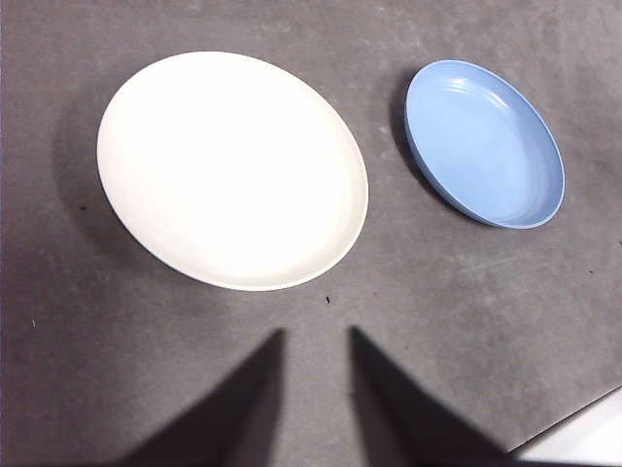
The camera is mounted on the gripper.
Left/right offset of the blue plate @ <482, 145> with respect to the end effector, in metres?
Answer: It's 0.18 metres right.
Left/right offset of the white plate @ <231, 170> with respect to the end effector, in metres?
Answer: It's 0.07 metres left.
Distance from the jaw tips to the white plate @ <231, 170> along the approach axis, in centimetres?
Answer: The white plate @ <231, 170> is 24 centimetres ahead.
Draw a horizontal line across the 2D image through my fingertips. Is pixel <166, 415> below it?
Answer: Yes.
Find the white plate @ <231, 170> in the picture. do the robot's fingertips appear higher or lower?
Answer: The robot's fingertips are lower in the picture.
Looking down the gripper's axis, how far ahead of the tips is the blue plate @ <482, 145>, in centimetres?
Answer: 38 centimetres from the fingertips.
